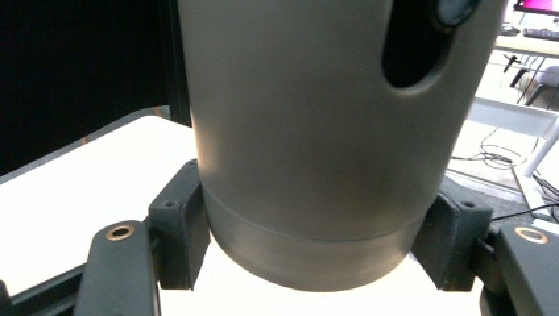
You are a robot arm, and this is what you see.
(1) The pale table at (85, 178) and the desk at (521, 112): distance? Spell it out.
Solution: one thousand eight hundred ninety-two millimetres
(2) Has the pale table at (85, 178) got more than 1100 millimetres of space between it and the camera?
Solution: no
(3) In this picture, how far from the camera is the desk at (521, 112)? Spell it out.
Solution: one thousand four hundred seventy-eight millimetres
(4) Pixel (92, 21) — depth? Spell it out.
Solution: one thousand forty-three millimetres
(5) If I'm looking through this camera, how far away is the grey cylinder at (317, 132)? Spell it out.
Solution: forty-nine millimetres
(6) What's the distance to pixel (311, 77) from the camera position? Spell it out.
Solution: forty-five millimetres
